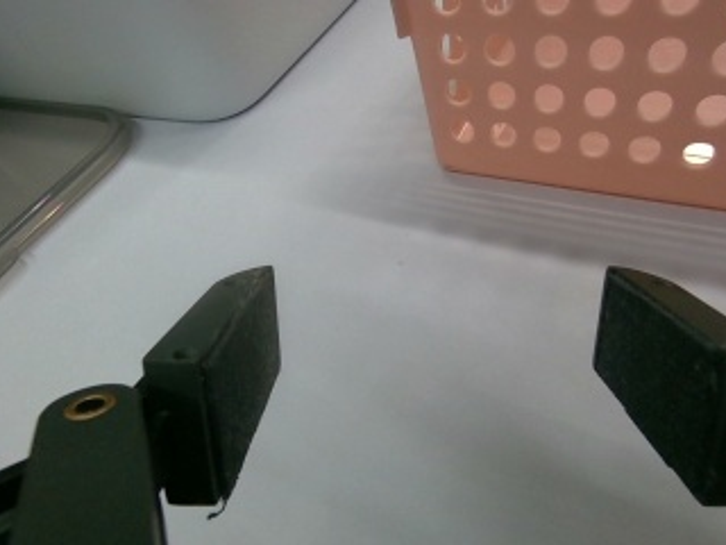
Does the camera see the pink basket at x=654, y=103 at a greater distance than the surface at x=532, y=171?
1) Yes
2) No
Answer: 2)
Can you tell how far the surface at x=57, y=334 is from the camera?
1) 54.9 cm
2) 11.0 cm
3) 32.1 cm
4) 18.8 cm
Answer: 4)
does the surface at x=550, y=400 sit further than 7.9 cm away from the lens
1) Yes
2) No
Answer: 1)
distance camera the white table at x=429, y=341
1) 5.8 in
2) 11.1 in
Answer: 1)
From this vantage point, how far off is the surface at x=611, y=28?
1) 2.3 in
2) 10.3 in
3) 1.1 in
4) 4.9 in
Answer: 4)
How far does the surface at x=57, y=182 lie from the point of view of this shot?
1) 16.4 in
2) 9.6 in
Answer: 2)
